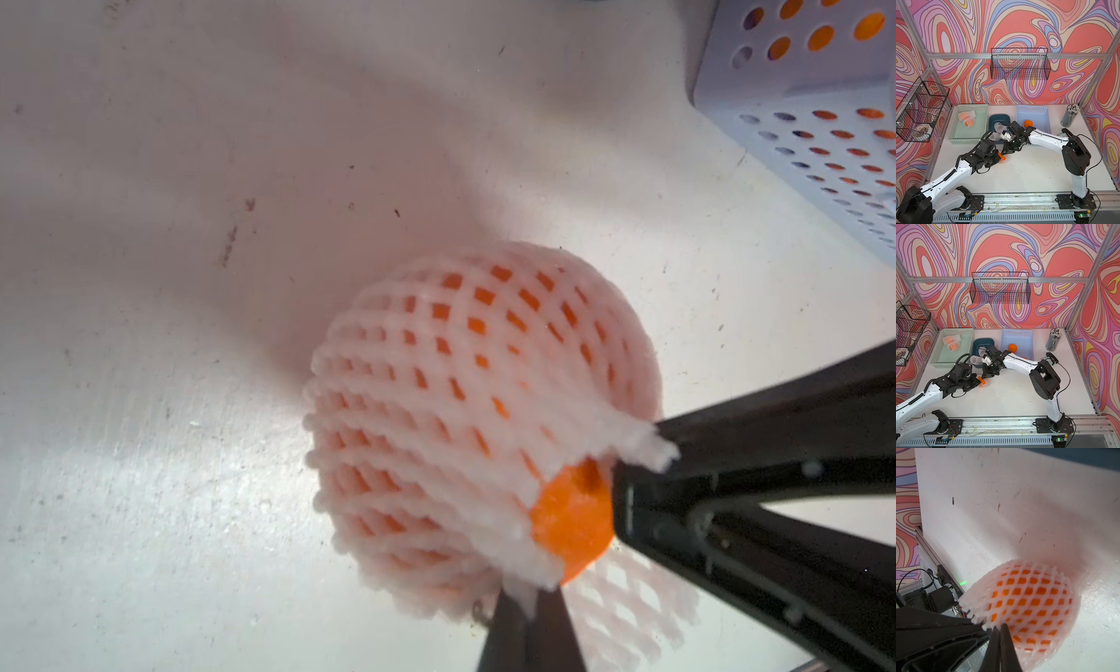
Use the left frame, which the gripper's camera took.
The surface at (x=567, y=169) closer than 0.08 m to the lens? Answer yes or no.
no
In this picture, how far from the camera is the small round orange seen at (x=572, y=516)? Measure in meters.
0.096 m
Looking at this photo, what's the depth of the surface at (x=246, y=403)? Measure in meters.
0.151 m
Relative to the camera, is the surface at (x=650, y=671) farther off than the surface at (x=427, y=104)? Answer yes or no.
yes
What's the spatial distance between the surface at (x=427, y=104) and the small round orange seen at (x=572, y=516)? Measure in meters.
0.115 m
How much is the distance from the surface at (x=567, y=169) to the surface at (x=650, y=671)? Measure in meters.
0.248 m
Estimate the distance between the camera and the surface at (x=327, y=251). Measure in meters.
0.150 m
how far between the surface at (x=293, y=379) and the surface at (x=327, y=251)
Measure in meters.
0.036 m
